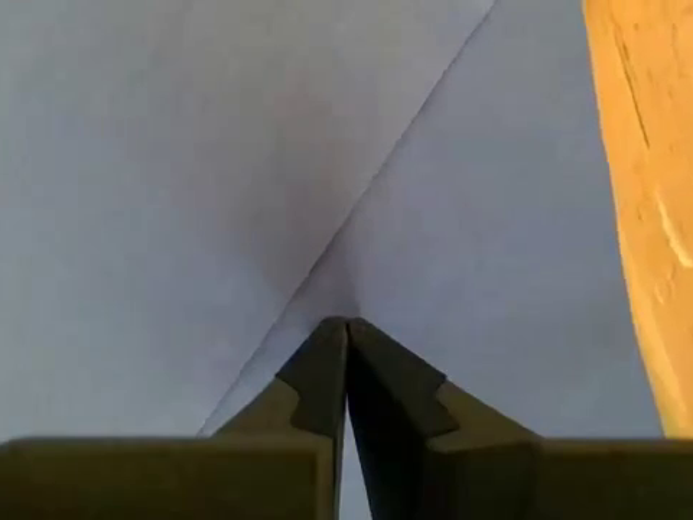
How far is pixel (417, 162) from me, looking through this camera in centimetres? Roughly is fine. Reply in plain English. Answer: Measured from the camera, pixel (417, 162) is 10 centimetres away.
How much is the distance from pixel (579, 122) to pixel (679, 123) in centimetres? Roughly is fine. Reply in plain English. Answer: A string stretched from pixel (579, 122) to pixel (679, 123) would measure 2 centimetres.
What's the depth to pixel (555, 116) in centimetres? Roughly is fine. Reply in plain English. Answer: The image puts pixel (555, 116) at a depth of 10 centimetres.
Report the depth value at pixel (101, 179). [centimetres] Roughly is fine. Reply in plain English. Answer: Along the camera's viewing axis, pixel (101, 179) is 9 centimetres out.
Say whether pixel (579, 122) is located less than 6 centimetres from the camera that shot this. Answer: No
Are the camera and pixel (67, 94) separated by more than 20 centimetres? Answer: No
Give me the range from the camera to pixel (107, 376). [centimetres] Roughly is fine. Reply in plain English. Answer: The distance between the camera and pixel (107, 376) comes out to 10 centimetres.
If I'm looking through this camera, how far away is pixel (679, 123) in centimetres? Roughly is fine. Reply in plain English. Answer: Pixel (679, 123) lies at roughly 11 centimetres from the camera.
